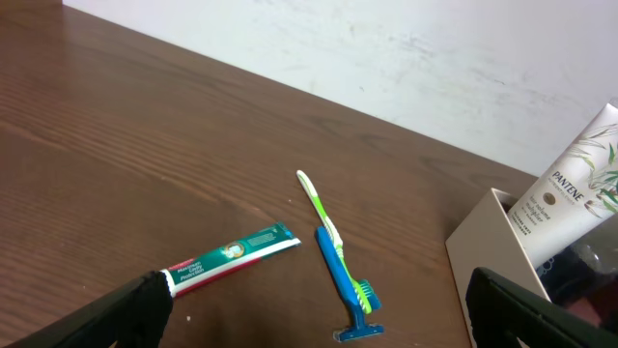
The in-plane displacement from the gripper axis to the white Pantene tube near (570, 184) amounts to 21.0 centimeters to the right and 4.5 centimeters down.
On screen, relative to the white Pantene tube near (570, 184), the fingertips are lower.
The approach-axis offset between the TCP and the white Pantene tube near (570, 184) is 15.3 centimeters.
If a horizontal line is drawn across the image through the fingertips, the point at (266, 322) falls below it.
